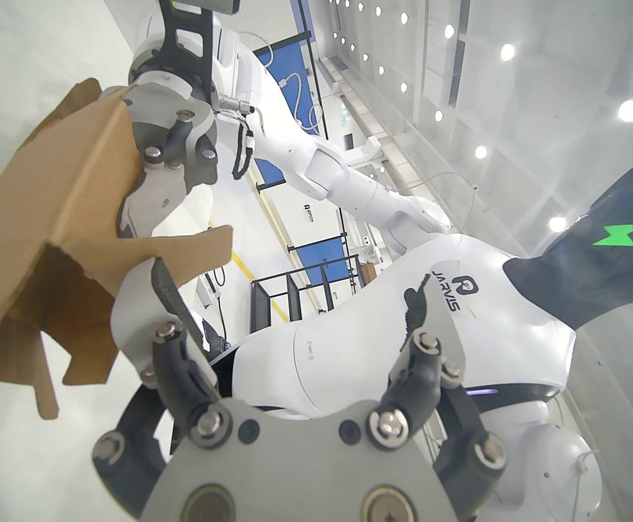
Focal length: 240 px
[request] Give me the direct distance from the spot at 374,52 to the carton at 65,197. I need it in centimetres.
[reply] 669.9 cm
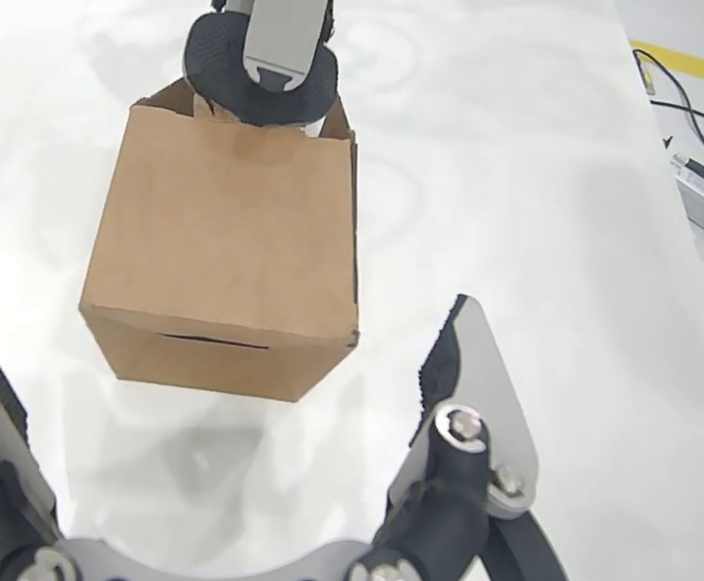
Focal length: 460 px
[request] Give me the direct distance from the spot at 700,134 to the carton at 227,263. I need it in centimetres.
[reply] 166.9 cm
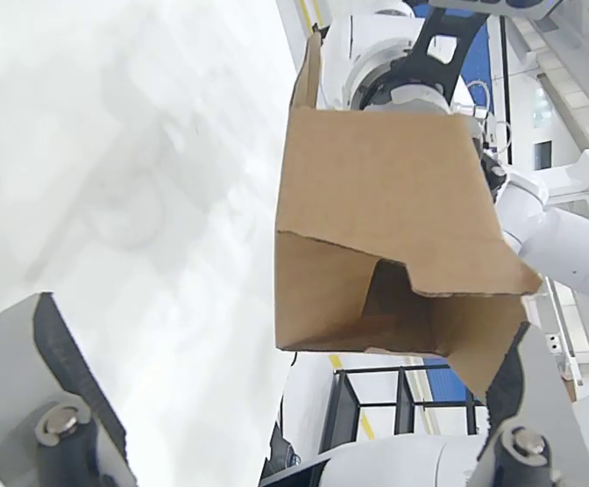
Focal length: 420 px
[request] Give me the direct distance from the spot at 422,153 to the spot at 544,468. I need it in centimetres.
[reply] 12.9 cm
